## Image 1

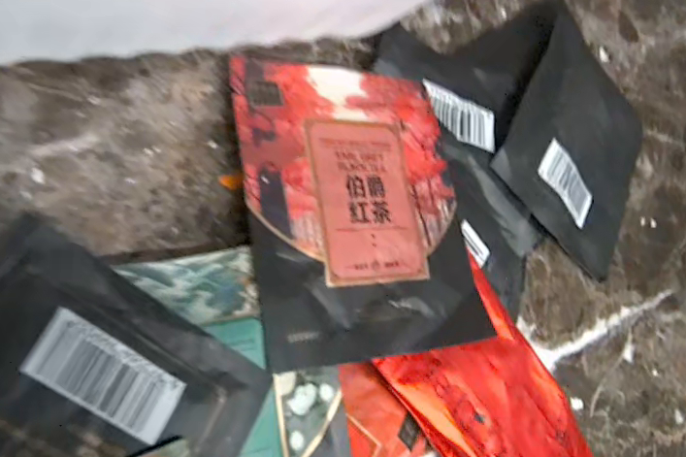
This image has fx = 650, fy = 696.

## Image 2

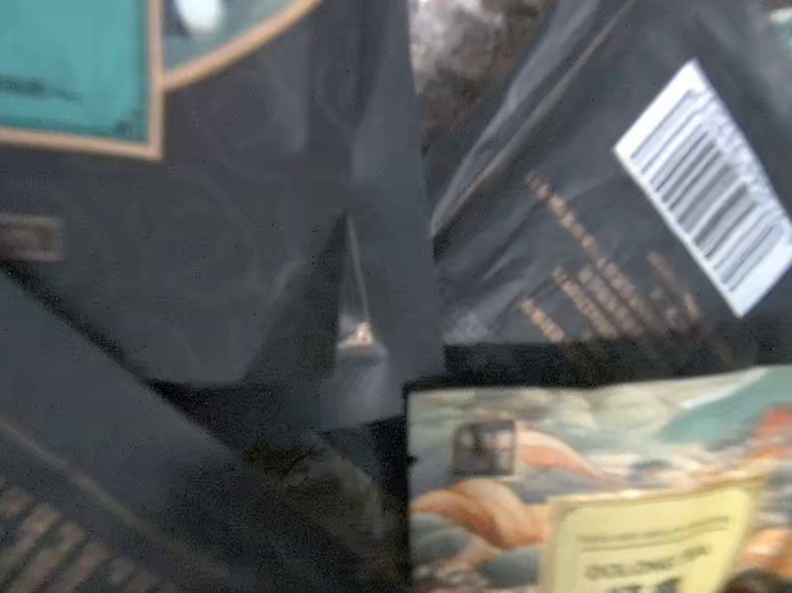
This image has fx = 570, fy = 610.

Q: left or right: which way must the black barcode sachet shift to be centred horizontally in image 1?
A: Right
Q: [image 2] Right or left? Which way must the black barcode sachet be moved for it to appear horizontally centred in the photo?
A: Left
